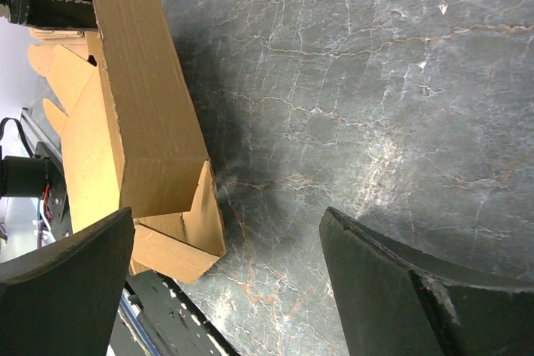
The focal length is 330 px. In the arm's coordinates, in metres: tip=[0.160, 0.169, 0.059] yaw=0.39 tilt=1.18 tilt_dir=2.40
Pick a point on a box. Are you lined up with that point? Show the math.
Box: pixel (137, 166)
Spot straight below the gripper: (295, 212)
Offset right in the picture ≈ -0.036 m
Offset up in the picture ≈ 0.022 m
Picture right, in the arm's axes = (cos(yaw), sin(yaw)) = (cos(0.39), sin(0.39)) = (0.925, 0.380)
Picture up, in the arm's axes = (-sin(yaw), cos(yaw)) = (-0.380, 0.925)
Move = offset right × picture right + offset up × picture up = -0.036 × (0.925, 0.380) + 0.022 × (-0.380, 0.925) = (-0.042, 0.007) m
New position = tip + move = (0.160, 0.169) + (-0.042, 0.007) = (0.118, 0.176) m
Distance to move = √((-0.042)² + 0.007²) = 0.043 m
Lined up (within 0.02 m)? 0.043 ≥ 0.02, so no
